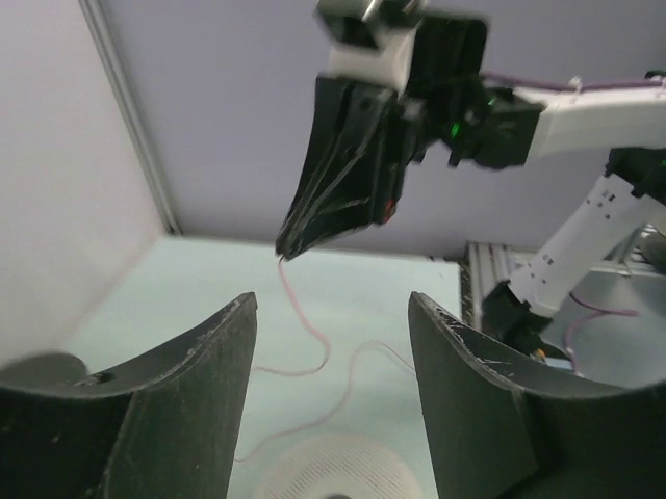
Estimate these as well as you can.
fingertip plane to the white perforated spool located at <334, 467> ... 3 cm.
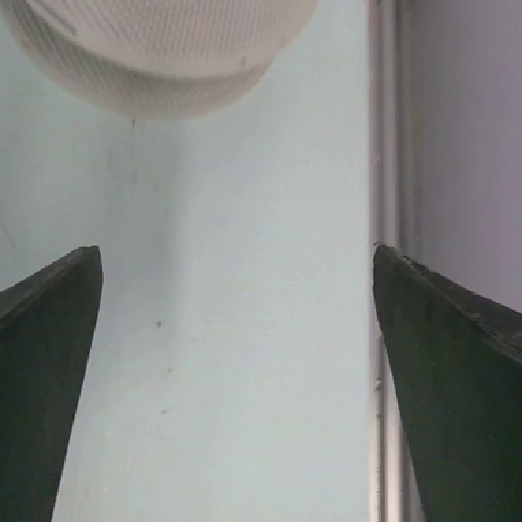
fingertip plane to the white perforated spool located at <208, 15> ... 19 cm.
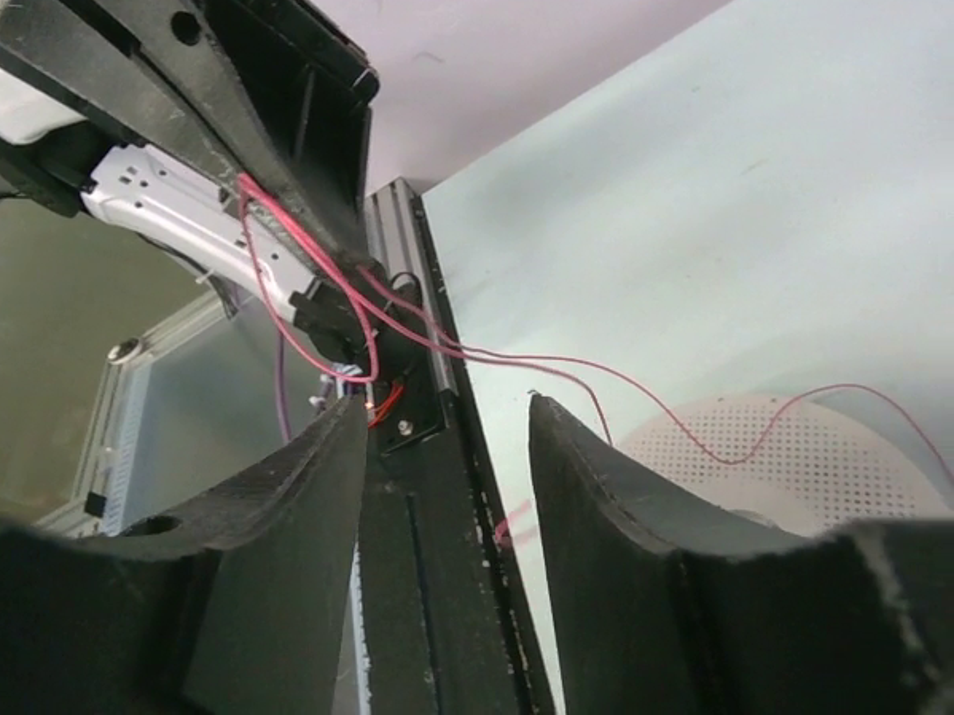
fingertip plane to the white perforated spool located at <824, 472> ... 7 cm.
